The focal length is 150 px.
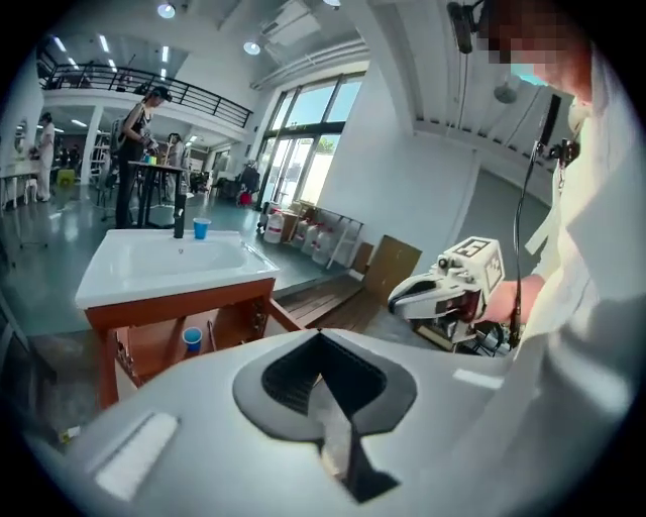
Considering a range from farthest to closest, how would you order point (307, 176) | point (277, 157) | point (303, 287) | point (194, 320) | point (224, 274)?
point (277, 157), point (307, 176), point (303, 287), point (194, 320), point (224, 274)

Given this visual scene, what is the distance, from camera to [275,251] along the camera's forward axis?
2.076 meters

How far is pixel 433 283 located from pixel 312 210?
267.1 centimetres

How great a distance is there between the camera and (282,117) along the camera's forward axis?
3818 mm

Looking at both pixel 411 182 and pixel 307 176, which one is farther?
pixel 307 176

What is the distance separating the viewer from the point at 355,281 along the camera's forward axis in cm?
233.3

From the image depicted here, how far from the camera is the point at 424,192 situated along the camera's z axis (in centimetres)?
184.6

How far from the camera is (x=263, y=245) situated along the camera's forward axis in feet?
7.038

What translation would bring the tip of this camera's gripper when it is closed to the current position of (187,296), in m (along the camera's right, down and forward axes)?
(-0.357, 0.052, 0.214)

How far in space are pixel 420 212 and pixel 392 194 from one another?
0.505 metres

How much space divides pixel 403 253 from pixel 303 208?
1873 mm

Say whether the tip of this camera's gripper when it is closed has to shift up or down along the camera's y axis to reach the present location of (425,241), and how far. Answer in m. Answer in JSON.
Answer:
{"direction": "up", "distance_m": 0.265}

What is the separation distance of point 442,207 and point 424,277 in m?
2.266

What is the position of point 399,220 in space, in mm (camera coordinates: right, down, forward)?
(1199, -540, 2103)

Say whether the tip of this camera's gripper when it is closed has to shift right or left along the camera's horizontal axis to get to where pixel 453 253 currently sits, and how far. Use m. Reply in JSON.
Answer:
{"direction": "right", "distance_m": 0.222}

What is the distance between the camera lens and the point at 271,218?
2.274m

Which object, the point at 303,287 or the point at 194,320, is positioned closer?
the point at 194,320

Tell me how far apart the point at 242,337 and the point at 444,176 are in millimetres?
2804

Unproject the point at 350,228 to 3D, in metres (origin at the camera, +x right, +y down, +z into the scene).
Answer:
(0.463, -0.411, 2.193)

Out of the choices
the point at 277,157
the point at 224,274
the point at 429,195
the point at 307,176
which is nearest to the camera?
the point at 224,274

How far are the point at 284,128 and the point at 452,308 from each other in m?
5.482

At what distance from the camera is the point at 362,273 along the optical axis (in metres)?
2.459

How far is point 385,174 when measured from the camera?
6.984ft

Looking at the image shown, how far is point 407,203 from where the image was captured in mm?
2004

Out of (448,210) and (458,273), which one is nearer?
(458,273)

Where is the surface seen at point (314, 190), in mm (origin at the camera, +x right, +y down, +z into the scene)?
(-110, -1525, 3340)

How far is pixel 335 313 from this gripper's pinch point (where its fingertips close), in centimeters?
156.4
